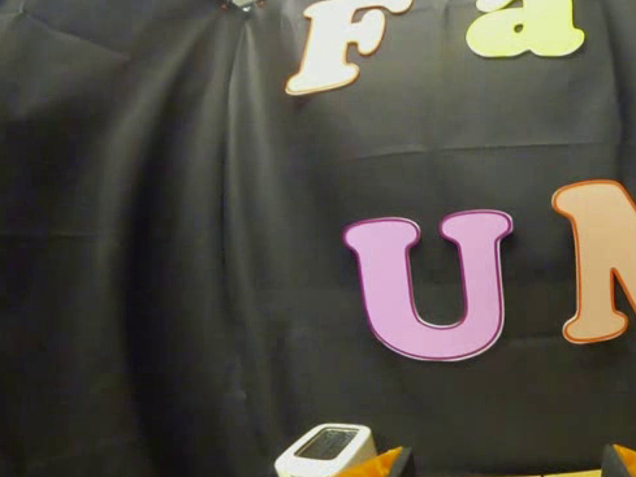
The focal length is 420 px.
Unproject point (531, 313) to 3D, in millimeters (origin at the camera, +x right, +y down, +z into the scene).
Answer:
(351, 146, 617)

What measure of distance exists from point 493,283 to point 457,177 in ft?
0.72

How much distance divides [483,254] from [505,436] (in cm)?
40.5

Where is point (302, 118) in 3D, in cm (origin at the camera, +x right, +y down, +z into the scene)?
(-4.9, -27.6, 84.5)

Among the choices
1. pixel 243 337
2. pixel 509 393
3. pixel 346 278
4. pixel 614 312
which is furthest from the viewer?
pixel 243 337

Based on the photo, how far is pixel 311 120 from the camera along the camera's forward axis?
83.4cm

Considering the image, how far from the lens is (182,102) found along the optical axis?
88.5cm

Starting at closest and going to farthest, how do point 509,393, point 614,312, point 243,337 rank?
1. point 614,312
2. point 509,393
3. point 243,337

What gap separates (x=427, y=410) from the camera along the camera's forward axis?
2.337 feet

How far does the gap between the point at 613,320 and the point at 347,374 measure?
51.5 centimetres

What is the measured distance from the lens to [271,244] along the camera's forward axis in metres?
0.86

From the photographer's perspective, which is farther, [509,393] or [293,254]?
[293,254]

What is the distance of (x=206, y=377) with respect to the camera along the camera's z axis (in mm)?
827

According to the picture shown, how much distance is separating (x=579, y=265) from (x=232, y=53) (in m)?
1.00

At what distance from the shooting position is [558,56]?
606 mm

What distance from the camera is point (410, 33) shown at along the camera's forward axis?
2.468 feet

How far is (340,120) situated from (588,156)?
47.5cm

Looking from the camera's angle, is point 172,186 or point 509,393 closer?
point 509,393

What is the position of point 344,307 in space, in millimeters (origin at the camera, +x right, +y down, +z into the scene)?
(46, 146, 782)

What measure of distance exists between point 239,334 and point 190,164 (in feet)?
1.38

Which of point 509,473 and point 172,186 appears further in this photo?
point 172,186

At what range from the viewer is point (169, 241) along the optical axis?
0.83m

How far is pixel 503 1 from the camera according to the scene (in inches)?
26.46
